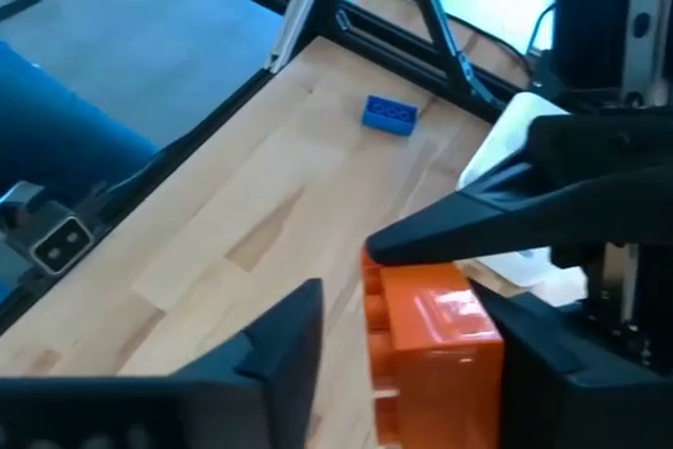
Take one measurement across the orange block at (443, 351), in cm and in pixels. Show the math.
Physical span ≈ 2.5 cm
Edges: (369, 351), (502, 351)
Span in the image = 502 - 369 = 133 px
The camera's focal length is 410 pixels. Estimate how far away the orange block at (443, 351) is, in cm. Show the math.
Depth = focal length · physical span / span in the image = 410 · 2.5 / 133 = 7.7 cm
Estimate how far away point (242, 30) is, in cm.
161.6
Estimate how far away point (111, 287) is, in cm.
35.5
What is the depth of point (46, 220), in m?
0.319
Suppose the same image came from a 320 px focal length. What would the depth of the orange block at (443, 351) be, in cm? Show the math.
Depth = focal length · physical span / span in the image = 320 · 2.5 / 133 = 6.0 cm
